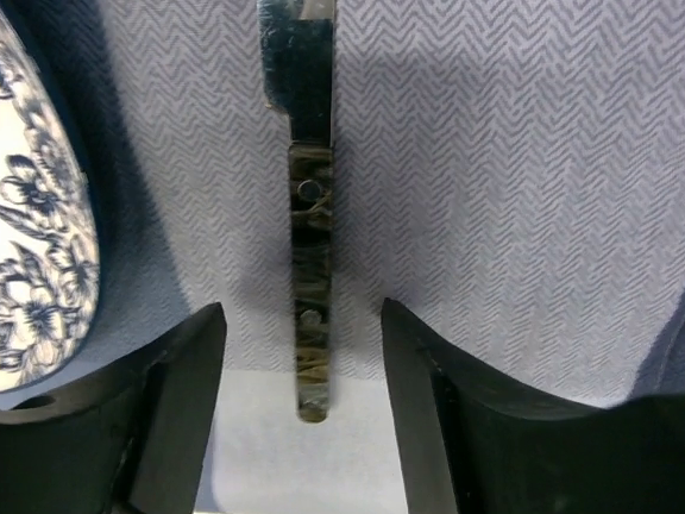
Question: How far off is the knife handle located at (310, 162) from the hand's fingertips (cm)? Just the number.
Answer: 5.0

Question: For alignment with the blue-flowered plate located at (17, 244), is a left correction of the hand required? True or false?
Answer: True

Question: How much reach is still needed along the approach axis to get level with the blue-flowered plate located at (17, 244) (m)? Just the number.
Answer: 0.021

